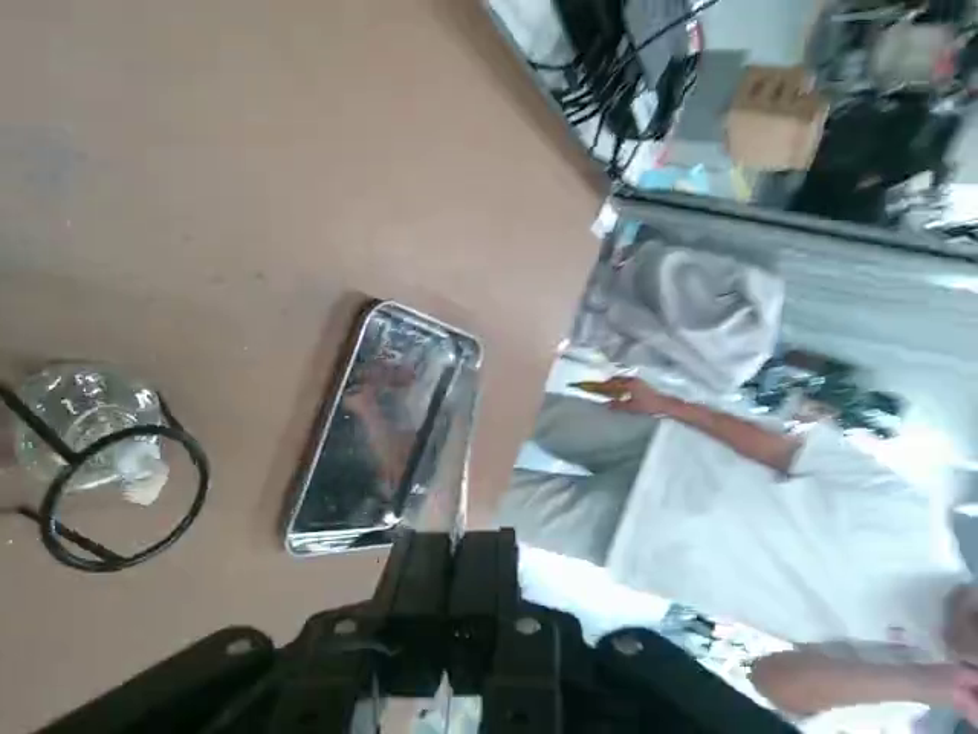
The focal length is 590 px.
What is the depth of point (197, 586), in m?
0.509
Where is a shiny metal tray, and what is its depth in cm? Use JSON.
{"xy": [382, 470], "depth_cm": 66.4}
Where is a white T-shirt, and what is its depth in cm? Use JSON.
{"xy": [833, 551], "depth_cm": 109.8}
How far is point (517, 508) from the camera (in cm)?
133.6
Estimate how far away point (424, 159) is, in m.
0.567
